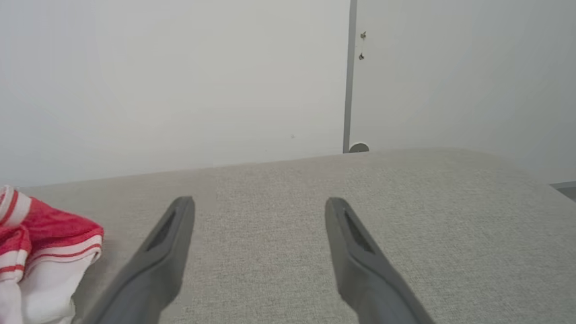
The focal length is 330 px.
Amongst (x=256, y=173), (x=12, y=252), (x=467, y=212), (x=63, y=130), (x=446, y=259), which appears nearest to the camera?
(x=12, y=252)

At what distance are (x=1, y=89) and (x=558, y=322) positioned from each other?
0.71m

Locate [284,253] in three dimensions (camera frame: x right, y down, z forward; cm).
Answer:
(-0.3, 7.4, 27.3)

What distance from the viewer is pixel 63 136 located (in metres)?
0.54

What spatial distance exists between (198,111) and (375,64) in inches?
13.30

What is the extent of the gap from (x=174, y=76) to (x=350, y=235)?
51.0cm

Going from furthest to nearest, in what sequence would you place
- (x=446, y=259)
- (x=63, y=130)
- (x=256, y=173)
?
(x=63, y=130)
(x=256, y=173)
(x=446, y=259)

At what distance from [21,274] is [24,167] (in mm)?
460

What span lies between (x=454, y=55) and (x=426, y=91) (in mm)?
81

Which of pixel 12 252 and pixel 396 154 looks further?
pixel 396 154

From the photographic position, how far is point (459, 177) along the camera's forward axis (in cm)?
39.1

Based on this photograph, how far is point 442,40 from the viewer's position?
0.64 meters

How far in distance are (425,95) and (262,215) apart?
0.51 m

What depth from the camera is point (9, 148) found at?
525 mm

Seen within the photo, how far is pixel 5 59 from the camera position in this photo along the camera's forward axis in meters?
0.47

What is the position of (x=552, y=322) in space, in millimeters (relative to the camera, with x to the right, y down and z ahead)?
(168, 102, 226)

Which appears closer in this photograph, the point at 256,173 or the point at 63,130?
the point at 256,173

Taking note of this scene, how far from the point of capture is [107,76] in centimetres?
51.0

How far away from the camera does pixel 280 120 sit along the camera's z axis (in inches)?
23.84

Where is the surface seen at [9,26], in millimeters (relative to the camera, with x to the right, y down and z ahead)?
(-419, -204, 449)

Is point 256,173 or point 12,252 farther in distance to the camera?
point 256,173

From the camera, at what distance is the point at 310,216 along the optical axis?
1.044 ft

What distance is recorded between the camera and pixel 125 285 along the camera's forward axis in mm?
72
